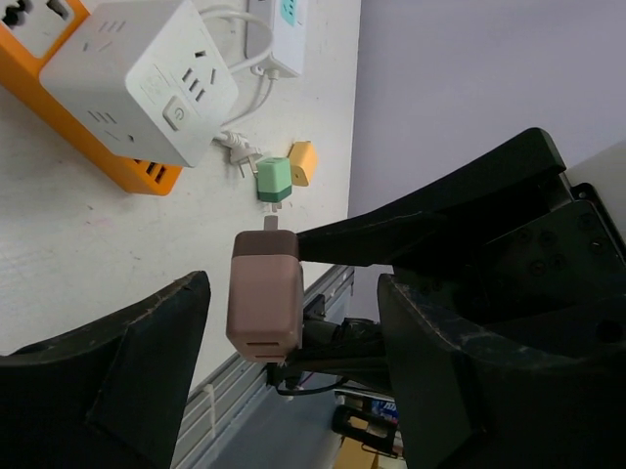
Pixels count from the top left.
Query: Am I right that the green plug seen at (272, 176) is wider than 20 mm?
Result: Yes
